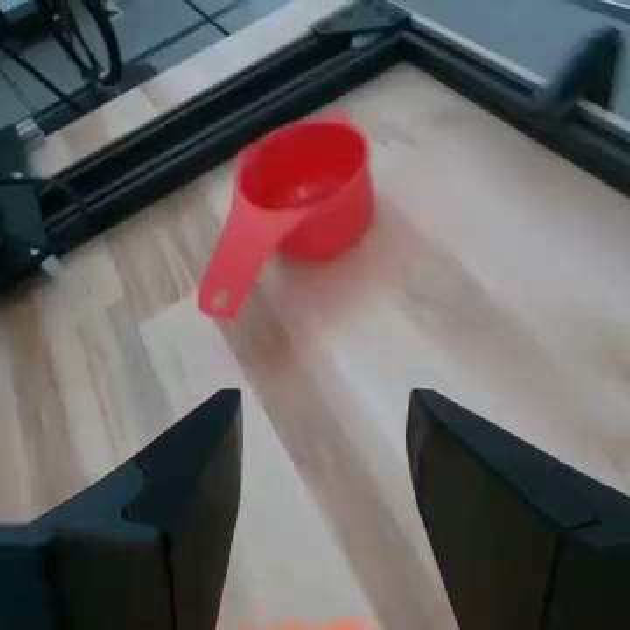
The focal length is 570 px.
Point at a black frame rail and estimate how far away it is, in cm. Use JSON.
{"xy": [368, 37], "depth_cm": 43.9}
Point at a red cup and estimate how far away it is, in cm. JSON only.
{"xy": [303, 228], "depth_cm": 30.6}
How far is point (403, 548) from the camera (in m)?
0.228
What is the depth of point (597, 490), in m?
0.066
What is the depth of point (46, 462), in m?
0.305
